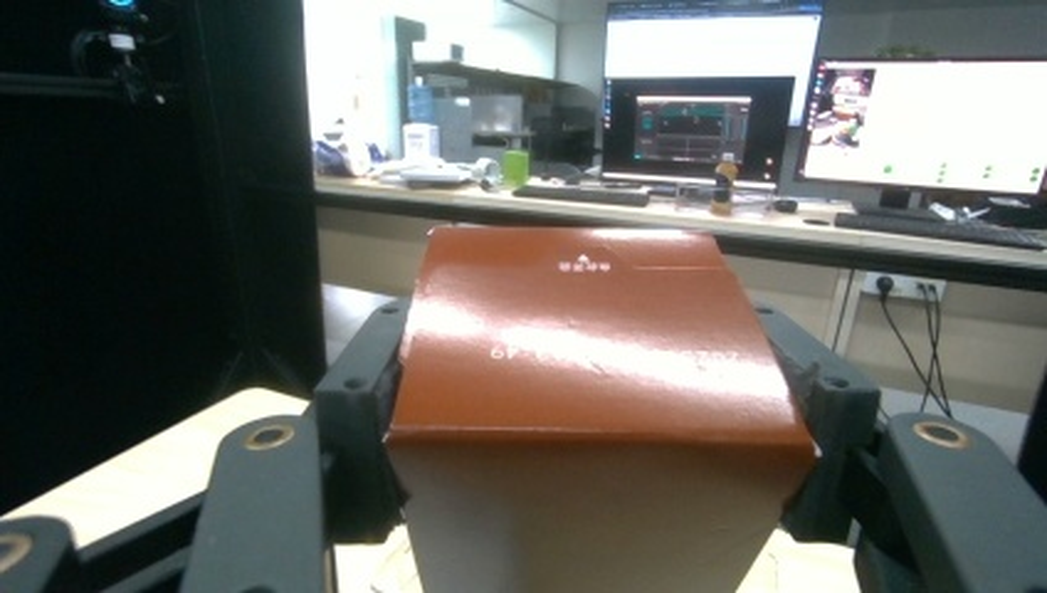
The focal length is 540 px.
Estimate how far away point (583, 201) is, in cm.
167.0
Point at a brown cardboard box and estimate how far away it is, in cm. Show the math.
Position in the image: (601, 448)
Opposite edges: (396, 410), (796, 410)
Span in pixels = 796 - 396 = 400 px
Physical span ~ 5.0 cm
Depth = focal length * physical span / span in pixels = 540 * 5.0 / 400 = 6.8 cm
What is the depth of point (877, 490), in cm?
6.7
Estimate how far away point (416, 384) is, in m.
0.069
